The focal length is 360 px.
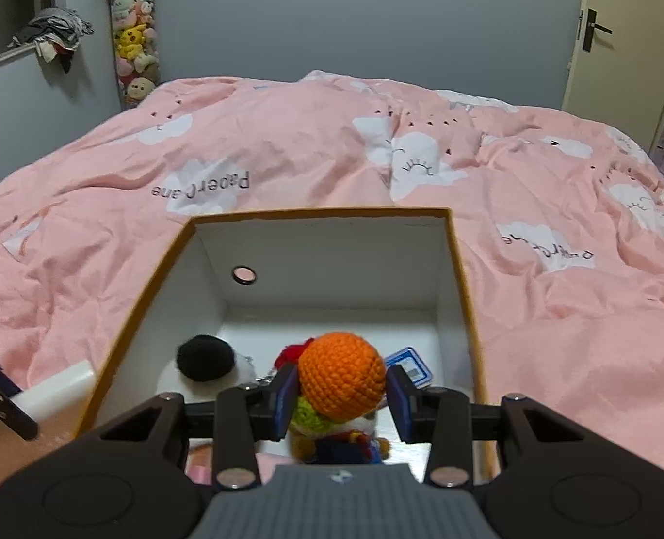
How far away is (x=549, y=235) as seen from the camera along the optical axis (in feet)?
1.467

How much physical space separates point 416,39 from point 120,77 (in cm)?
168.4

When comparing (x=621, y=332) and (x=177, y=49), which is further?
(x=177, y=49)

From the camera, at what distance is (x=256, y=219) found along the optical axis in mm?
291

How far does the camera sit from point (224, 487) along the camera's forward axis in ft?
0.172

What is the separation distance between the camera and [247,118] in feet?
1.792

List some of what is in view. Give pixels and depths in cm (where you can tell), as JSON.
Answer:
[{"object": "plush-toy holder", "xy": [134, 43], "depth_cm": 152.6}, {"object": "blue card", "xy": [411, 365]}, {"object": "white box", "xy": [59, 389]}, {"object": "door", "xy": [617, 48]}, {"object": "black-and-white plush", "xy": [204, 356], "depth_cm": 20.8}, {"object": "crochet doll", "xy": [340, 372], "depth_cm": 12.2}]

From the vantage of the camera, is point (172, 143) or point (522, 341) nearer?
point (522, 341)

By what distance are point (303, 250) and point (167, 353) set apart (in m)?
0.141

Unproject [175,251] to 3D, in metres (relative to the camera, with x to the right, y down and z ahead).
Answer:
(-0.121, -0.015, 0.262)

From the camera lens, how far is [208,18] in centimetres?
155.2

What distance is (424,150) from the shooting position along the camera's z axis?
1.891 ft

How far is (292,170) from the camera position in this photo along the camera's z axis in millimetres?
474

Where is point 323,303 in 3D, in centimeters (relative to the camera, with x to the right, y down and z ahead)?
(-0.8, 3.2, 34.7)

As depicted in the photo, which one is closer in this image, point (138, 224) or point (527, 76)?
point (138, 224)

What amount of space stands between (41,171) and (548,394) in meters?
0.798

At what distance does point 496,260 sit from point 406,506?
392 mm

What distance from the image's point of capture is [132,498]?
0.044m
